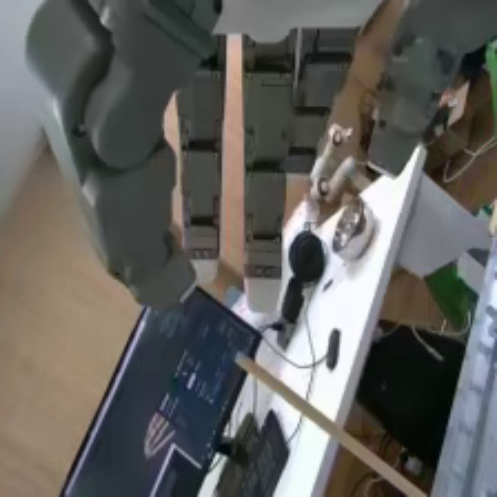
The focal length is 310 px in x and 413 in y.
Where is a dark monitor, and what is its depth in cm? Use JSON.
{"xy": [167, 389], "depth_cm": 81.9}
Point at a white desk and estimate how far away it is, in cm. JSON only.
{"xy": [360, 289], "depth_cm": 60.7}
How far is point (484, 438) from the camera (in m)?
0.212
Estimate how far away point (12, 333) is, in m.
2.281
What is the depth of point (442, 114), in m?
1.748
